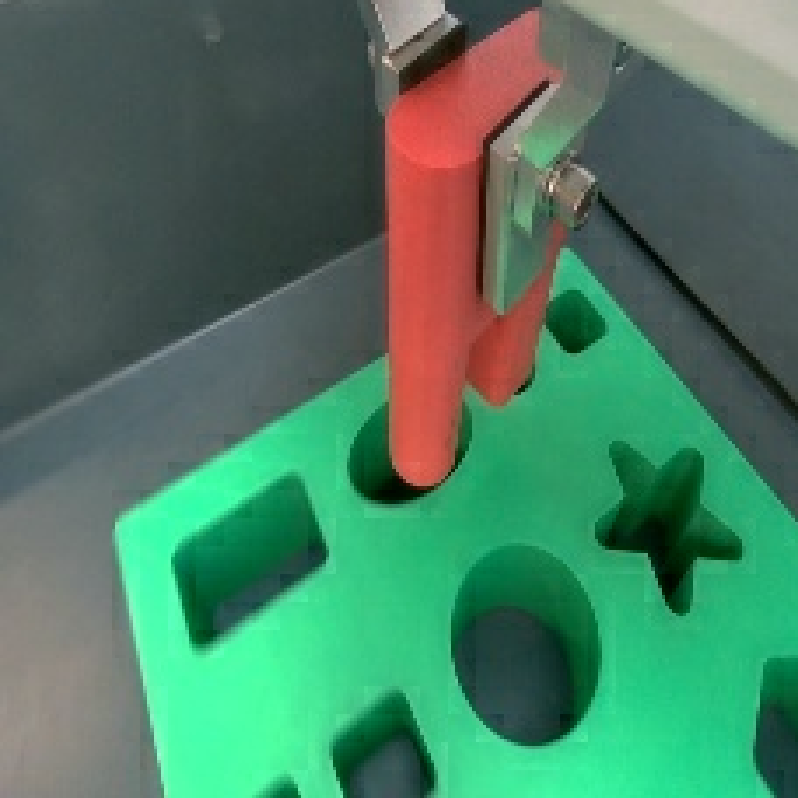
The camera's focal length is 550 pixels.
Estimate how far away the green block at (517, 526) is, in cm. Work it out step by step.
Real span ≈ 26.4 cm
Edges: (120, 526), (796, 526)
Apparent span = 796 - 120 = 676 px
Distance from the camera = focal length × real span / apparent span = 550 × 26.4 / 676 = 21.5 cm
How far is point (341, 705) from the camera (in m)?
0.181
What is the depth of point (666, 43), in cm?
7.4
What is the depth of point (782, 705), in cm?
21.2
